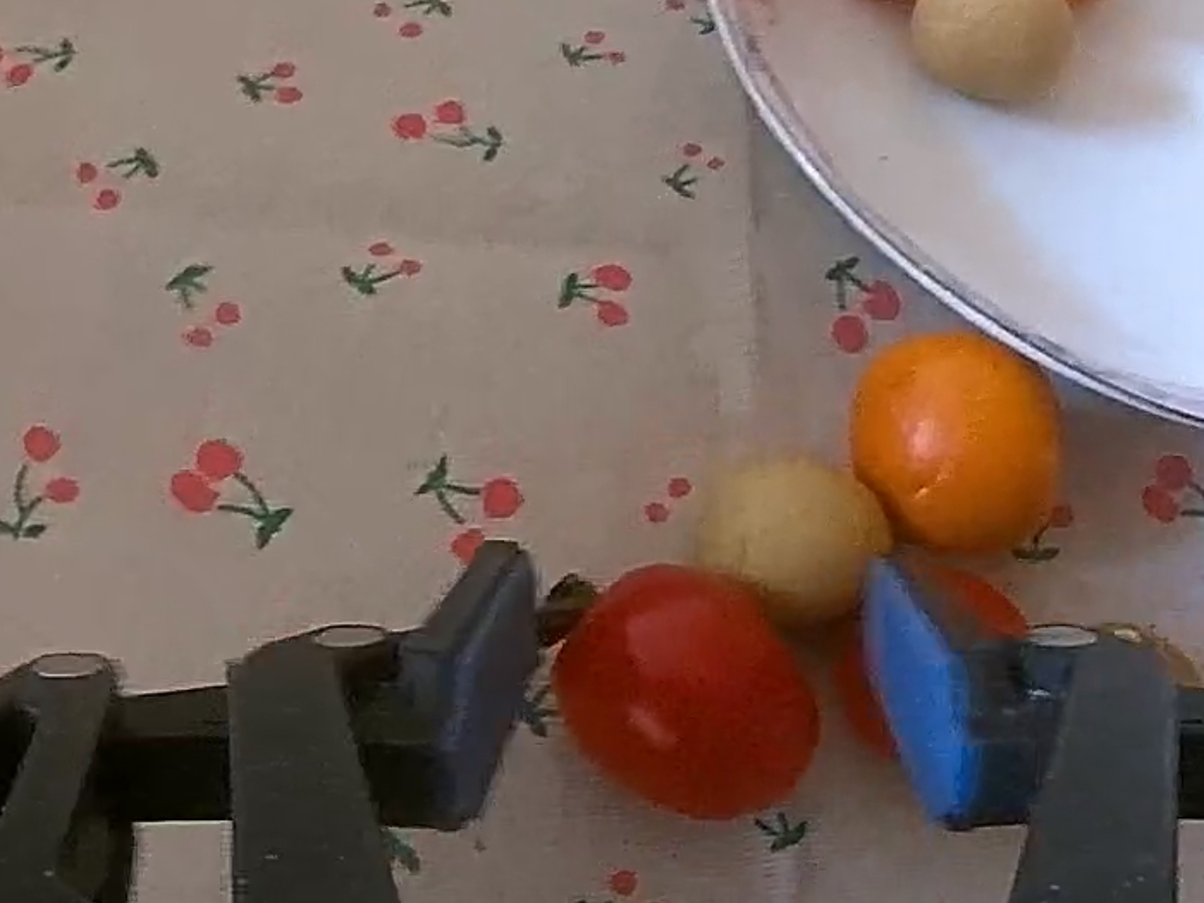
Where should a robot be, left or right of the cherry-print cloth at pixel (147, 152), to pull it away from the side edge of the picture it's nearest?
right

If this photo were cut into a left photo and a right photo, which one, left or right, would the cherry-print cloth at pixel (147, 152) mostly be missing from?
right

